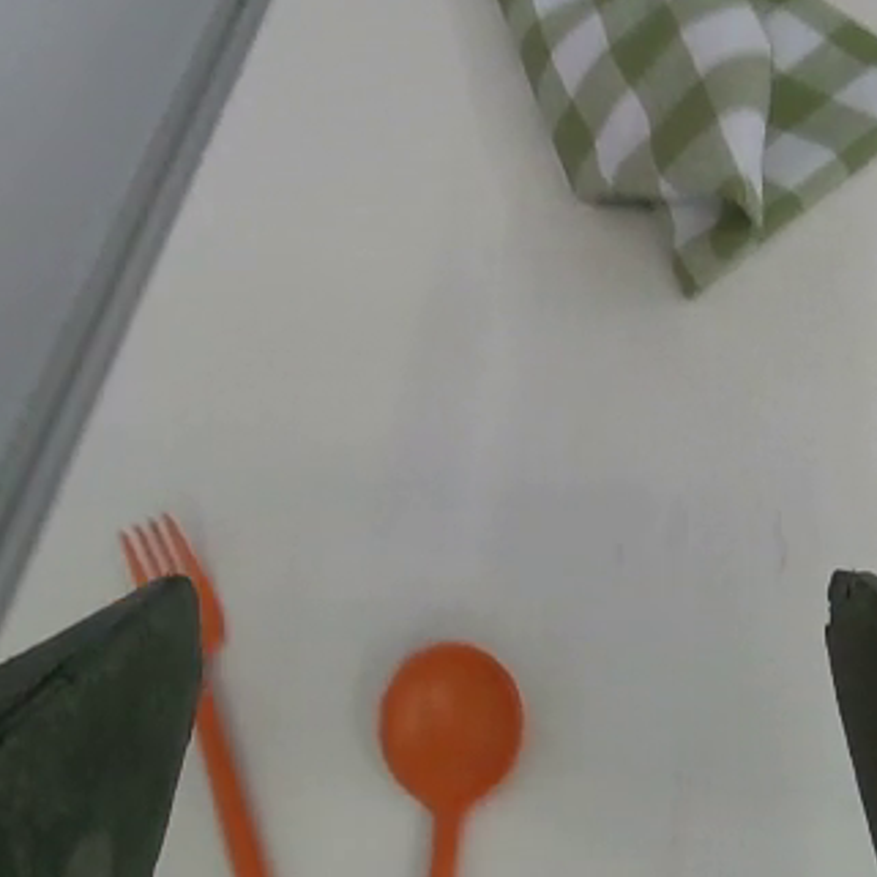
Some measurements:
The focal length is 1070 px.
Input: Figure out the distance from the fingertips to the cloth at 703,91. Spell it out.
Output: Twenty-three centimetres
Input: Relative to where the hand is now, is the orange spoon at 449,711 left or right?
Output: Left
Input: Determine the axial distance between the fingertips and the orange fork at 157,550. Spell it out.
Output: Twelve centimetres
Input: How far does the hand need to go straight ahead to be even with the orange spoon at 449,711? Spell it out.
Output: Six centimetres
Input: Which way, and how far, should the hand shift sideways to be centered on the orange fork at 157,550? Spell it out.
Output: Left twelve centimetres
